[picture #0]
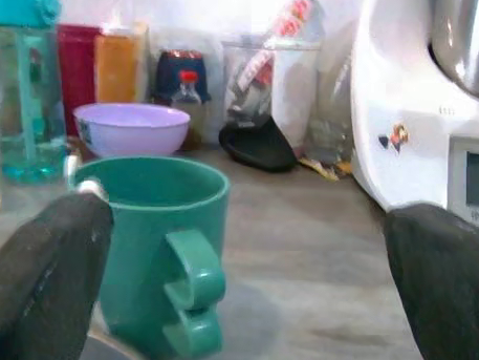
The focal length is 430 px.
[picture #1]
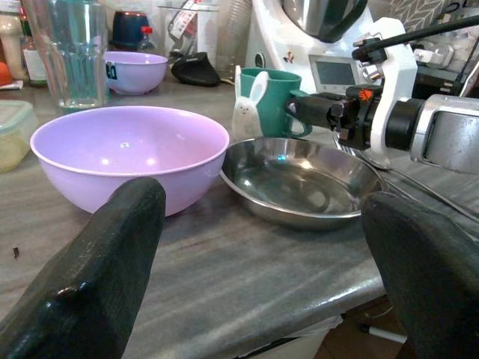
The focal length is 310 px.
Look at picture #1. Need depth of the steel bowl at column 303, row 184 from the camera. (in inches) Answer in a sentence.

The steel bowl at column 303, row 184 has a depth from the camera of 12 inches.

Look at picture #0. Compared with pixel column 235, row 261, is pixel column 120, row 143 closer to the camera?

no

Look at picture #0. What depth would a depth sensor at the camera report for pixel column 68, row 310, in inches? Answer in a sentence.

The range from the camera to pixel column 68, row 310 is 3 inches.

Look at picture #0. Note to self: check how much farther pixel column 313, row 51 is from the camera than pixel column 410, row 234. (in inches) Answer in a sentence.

Pixel column 313, row 51 sits deeper in the scene than pixel column 410, row 234, by 19 inches.

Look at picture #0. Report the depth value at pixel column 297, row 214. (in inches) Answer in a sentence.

The distance from the camera to pixel column 297, row 214 is 17 inches.

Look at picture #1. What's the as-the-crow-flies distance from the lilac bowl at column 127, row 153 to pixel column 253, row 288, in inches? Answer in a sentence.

Measured in 3D, the distance from the lilac bowl at column 127, row 153 to pixel column 253, row 288 is 7 inches.

